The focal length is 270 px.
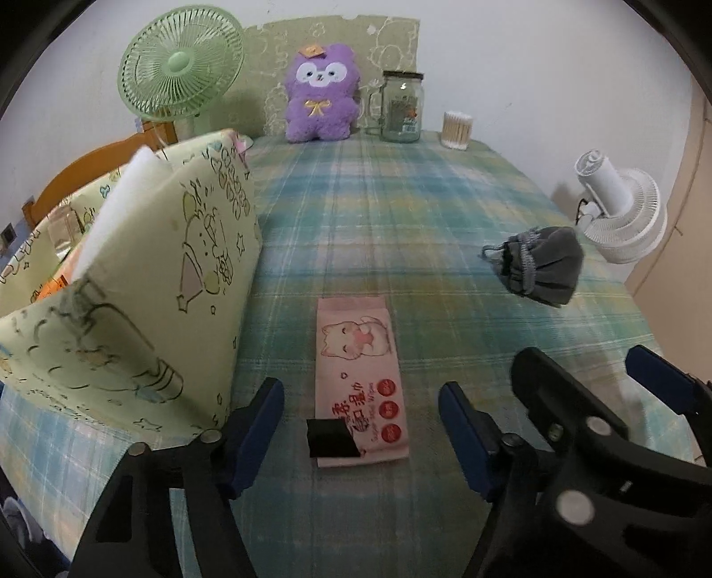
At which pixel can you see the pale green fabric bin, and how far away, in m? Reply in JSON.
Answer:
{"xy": [147, 303], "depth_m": 0.060}

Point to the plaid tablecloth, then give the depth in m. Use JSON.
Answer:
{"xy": [378, 214], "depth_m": 0.239}

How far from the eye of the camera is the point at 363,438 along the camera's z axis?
10.8cm

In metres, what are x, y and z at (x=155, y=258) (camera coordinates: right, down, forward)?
(-0.060, -0.015, 0.063)

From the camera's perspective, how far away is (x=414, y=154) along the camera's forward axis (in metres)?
0.373

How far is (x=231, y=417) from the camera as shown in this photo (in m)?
0.082

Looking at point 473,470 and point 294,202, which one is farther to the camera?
point 294,202

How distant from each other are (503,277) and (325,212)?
163mm

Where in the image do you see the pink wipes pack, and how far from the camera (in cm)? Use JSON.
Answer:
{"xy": [359, 383], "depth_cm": 12.2}

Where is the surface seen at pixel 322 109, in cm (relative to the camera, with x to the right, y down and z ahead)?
(-6.4, -35.2, 38.0)

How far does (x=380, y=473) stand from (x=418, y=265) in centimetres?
13.9

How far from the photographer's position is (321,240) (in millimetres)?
210

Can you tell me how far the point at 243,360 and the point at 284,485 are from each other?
0.071m

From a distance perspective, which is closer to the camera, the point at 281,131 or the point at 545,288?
the point at 545,288

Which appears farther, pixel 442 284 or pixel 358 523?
pixel 442 284

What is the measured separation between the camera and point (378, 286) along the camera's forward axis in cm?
17.6

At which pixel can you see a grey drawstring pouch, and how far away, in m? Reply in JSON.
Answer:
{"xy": [541, 265], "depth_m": 0.148}

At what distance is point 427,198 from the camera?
0.264m

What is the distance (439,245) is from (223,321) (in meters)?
0.167

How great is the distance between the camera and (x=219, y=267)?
0.374 feet

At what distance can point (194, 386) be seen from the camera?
0.082 metres
